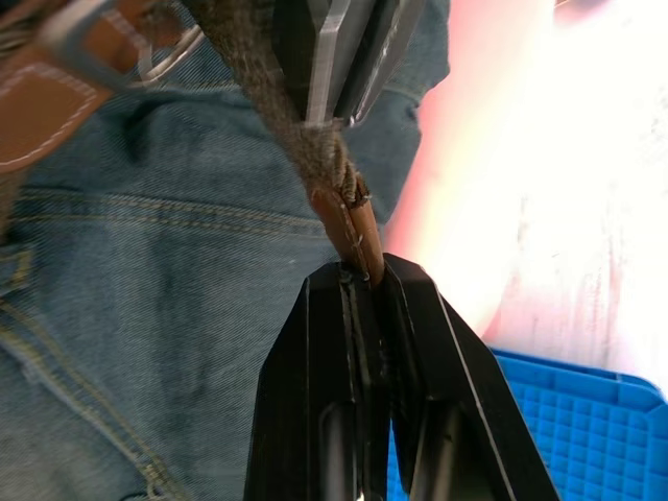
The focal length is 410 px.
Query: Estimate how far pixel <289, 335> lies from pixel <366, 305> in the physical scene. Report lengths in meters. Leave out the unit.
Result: 0.015
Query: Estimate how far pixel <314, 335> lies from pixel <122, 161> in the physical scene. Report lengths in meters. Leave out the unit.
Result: 0.113
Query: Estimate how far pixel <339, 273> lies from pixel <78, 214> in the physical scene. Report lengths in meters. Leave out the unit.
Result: 0.106
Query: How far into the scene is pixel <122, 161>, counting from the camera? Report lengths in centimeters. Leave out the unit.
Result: 14.2
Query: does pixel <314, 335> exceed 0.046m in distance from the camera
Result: Yes.
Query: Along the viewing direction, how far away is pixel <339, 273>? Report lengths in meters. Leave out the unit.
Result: 0.079
